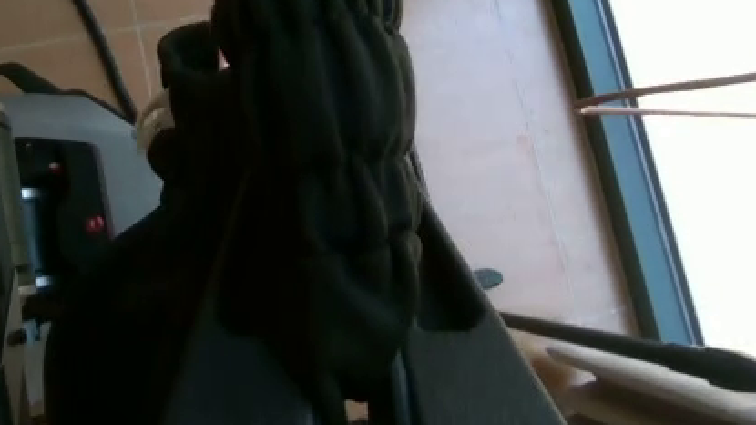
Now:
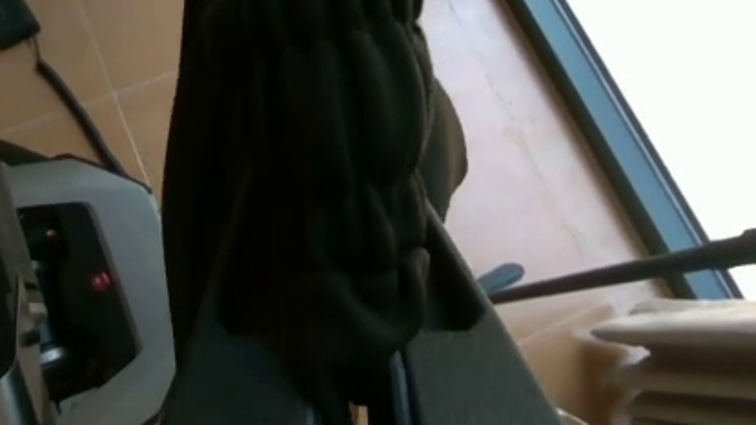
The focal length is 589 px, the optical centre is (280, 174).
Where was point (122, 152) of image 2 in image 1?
[136, 87]
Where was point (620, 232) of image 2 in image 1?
[605, 259]
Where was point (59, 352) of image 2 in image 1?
[45, 281]
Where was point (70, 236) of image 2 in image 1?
[72, 173]
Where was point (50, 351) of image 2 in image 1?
[38, 279]
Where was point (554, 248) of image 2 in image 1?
[539, 262]
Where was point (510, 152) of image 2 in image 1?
[518, 160]
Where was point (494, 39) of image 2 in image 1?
[530, 42]
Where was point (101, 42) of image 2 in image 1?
out of view
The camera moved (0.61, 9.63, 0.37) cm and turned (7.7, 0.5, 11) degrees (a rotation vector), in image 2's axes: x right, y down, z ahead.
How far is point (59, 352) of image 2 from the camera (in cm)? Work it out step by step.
In image 1: (45, 281)
Lens distortion: small
Without the rotation = (45, 281) rotated by (-7.7, -0.5, -11) degrees = (63, 411)
Shift in y = 411 - 352 = 59 px
Pixels from centre = 411 - 174 = 237 px
Depth = (focal length × move down - pixels from centre × move ahead) / shift = (589 × 9.63 - 237 × 0.37) / 59 = (5672.07 - 87.69) / 59 = 5584.38 / 59 = 94.7 cm
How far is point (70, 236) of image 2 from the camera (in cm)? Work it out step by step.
In image 1: (72, 173)
Lens distortion: small
Without the rotation = (72, 173) rotated by (-7.7, -0.5, -11) degrees = (75, 293)
Shift in y = 293 - 236 = 57 px
Pixels from centre = 293 - 174 = 119 px
Depth = (focal length × move down - pixels from centre × move ahead) / shift = (589 × 9.63 - 119 × 0.37) / 57 = (5672.07 - 44.03) / 57 = 5628.04 / 57 = 98.7 cm
